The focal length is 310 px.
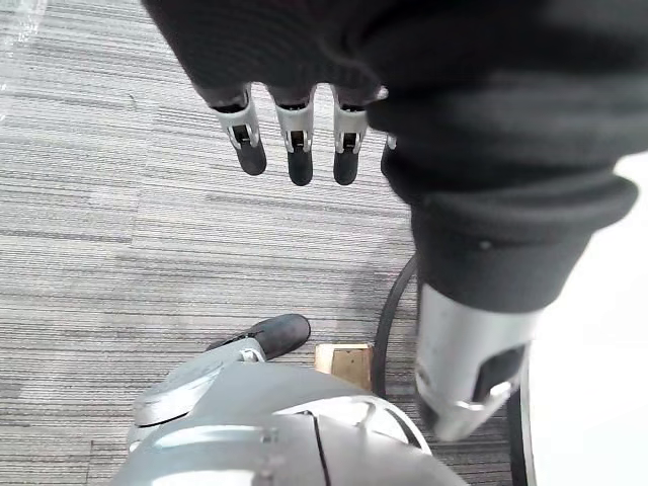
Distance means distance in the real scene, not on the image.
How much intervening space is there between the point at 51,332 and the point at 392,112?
0.672 m

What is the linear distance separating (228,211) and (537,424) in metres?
0.554

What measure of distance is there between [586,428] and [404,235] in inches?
17.54

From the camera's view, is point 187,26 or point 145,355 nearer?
point 187,26

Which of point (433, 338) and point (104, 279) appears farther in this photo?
point (104, 279)

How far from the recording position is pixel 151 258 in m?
0.552

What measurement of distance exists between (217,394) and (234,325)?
1.316 feet

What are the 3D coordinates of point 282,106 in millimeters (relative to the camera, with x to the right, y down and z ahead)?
(-24, -68, 145)

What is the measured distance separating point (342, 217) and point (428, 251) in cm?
56.8

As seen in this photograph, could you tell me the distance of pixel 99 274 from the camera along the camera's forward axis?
0.533m

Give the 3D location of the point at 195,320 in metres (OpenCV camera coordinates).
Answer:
(-0.243, 0.122, 0.540)

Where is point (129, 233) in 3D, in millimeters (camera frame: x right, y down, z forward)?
(-371, -33, 556)

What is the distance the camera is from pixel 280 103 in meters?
0.141

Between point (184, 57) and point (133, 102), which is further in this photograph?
point (133, 102)

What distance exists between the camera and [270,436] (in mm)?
126

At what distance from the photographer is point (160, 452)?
0.122m

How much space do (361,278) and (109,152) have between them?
1.776 ft

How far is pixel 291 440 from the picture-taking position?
0.124 metres

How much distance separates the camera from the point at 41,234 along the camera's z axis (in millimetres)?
532

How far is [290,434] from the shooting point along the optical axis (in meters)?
0.126

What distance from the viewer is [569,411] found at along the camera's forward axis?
243 mm
